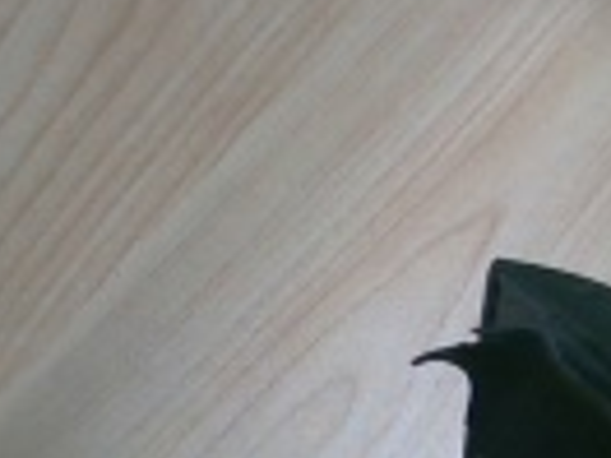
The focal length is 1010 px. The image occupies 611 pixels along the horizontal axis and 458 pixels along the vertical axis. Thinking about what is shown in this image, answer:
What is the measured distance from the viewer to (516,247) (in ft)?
0.712

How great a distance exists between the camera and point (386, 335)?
0.660 feet

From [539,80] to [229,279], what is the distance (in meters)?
0.085

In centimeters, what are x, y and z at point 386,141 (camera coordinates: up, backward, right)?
(1.7, -21.6, 1.6)

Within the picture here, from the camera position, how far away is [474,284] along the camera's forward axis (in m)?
0.211

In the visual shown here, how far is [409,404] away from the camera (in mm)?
198

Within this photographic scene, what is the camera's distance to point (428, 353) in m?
0.203

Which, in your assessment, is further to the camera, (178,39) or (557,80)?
(557,80)

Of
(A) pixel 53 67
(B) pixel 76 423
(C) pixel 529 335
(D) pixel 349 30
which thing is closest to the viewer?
(C) pixel 529 335

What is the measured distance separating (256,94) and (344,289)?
0.044m

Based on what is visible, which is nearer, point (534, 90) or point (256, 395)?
point (256, 395)

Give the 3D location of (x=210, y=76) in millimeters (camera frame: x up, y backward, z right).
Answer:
(31, -209, -20)

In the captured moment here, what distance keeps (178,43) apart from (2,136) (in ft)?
0.137

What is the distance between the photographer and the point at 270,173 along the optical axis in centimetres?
20.6

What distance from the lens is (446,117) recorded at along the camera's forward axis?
22.3 centimetres

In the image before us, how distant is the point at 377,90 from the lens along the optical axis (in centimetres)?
22.0

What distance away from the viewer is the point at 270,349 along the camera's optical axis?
0.633ft

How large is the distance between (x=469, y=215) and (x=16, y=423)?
4.01 inches

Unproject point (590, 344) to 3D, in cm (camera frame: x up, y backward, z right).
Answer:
(-1.1, -9.4, 2.5)

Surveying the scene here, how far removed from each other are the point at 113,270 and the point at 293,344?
37mm

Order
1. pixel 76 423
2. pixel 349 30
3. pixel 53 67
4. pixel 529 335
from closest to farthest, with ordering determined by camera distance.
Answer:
pixel 529 335 < pixel 76 423 < pixel 53 67 < pixel 349 30

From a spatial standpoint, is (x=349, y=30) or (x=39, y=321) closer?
(x=39, y=321)
